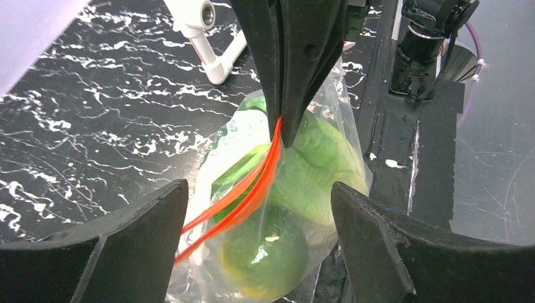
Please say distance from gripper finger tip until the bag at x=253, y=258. I'd put it at 70 mm.
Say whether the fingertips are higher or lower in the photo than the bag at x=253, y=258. In the photo, the fingertips appear higher than the bag at x=253, y=258.
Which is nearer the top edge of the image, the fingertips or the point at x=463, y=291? The fingertips are closer to the top edge than the point at x=463, y=291.
